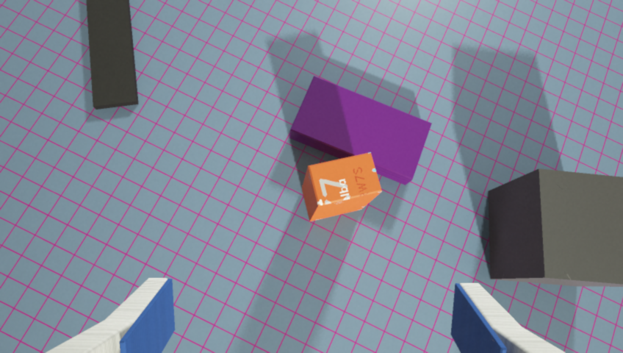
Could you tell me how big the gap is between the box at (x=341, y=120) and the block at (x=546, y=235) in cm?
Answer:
5.4
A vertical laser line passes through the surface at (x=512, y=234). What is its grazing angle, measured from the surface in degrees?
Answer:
0
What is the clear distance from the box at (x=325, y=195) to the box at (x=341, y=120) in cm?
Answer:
0.9
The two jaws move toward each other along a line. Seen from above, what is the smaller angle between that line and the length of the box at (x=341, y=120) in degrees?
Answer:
21
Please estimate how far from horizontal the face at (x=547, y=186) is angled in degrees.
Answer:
0
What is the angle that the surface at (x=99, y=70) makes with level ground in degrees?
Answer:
0
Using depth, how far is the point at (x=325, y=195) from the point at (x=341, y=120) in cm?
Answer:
7.2
